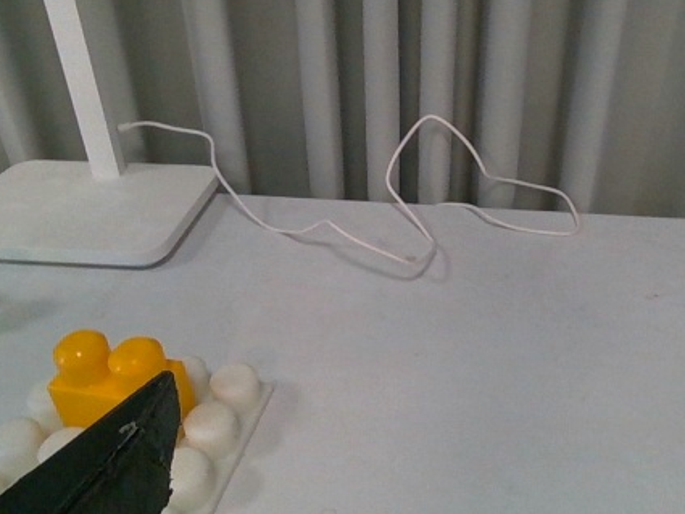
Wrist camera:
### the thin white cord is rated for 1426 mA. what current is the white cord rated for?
the white cord is rated for 1426 mA.

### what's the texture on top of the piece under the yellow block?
rounded bumps

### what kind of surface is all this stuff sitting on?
a pale, flat tabletop

### Estimate, in the real 3D scene, the distance from the yellow block at (112, 369) to the surface at (279, 42). I need it in cm. Number only.
37.5

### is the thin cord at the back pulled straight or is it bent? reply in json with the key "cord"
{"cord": "bent"}

### Is the yellow block at (112, 369) farther from the camera than the surface at (247, 279), or is it the other way around?
surface at (247, 279)

